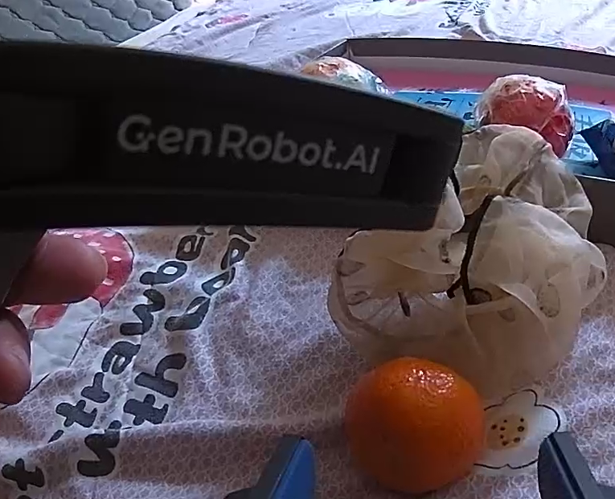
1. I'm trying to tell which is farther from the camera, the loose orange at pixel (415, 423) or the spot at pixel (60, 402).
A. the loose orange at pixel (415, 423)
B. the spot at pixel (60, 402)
B
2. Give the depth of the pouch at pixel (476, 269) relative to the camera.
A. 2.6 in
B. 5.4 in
B
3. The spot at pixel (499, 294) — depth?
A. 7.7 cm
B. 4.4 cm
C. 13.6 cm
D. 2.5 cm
C
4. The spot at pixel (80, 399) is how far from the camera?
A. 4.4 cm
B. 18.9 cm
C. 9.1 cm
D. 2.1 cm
B
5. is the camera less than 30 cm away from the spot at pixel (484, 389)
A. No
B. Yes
B
